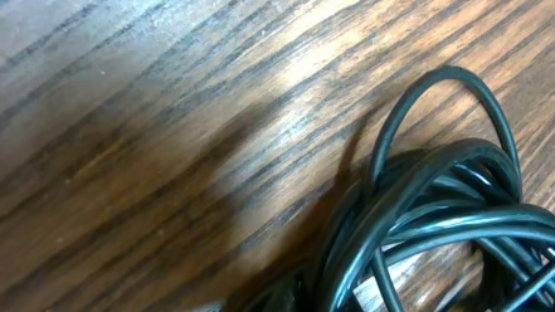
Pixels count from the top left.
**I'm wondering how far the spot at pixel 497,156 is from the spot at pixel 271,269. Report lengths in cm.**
about 6.9 centimeters

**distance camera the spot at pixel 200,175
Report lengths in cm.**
about 9.7 centimeters

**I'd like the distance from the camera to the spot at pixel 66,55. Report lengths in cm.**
about 8.6 centimeters

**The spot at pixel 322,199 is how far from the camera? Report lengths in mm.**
about 107 millimeters

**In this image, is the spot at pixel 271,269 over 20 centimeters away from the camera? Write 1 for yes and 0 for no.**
0

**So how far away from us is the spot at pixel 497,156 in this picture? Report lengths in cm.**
about 10.7 centimeters

